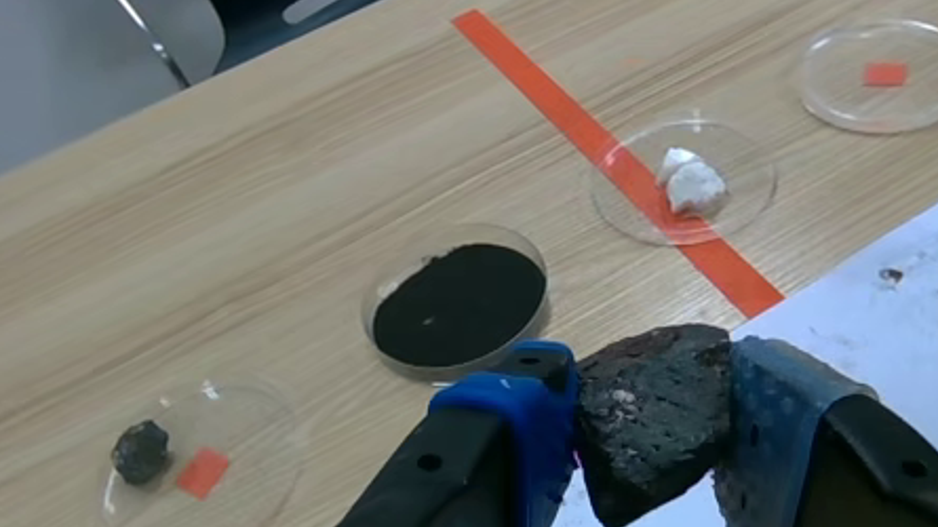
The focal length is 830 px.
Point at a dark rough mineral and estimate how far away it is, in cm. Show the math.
Pixel: (652, 420)
Edges: (576, 428), (730, 424)
Apparent size = √((730 - 576)² + (428 - 424)²) = 154 px
True size ≈ 2.5 cm
Distance from the camera = focal length · true size / apparent size = 830 · 2.5 / 154 = 13.5 cm
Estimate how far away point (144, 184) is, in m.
0.487
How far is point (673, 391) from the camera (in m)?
0.138
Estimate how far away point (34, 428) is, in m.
0.386
